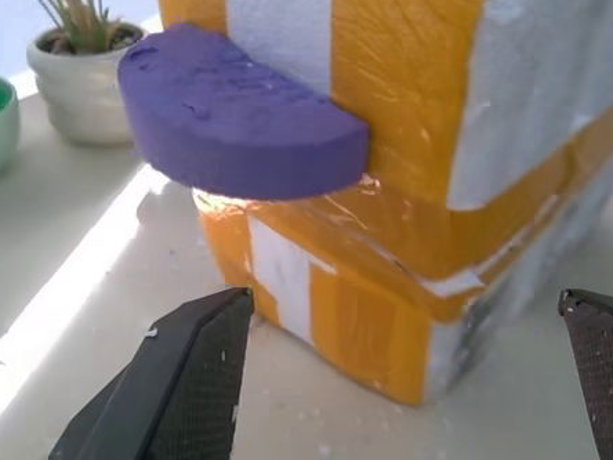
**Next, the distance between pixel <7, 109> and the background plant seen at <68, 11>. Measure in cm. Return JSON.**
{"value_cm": 8.9}

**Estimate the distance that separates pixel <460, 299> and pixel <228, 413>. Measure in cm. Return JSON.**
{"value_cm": 13.3}

